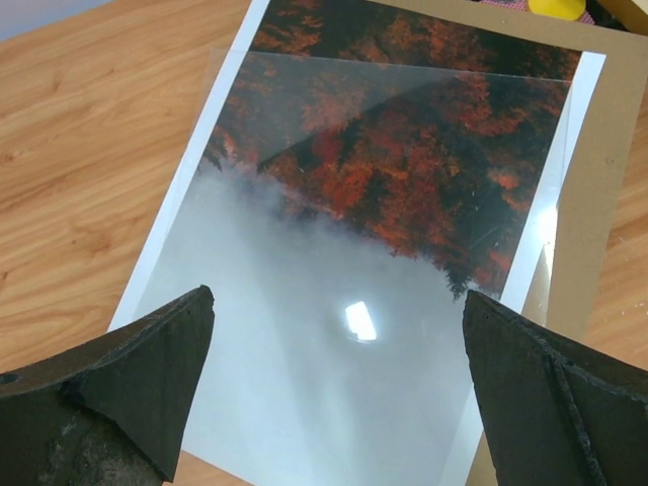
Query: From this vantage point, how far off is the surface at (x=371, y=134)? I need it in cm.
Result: 35.3 cm
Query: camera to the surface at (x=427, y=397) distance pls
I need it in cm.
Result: 31.2 cm
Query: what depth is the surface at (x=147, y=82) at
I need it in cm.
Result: 45.1 cm
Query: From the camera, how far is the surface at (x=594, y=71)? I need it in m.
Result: 0.331 m
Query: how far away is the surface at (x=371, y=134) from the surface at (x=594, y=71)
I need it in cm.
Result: 18.0 cm
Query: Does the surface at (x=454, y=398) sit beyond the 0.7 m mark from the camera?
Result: no
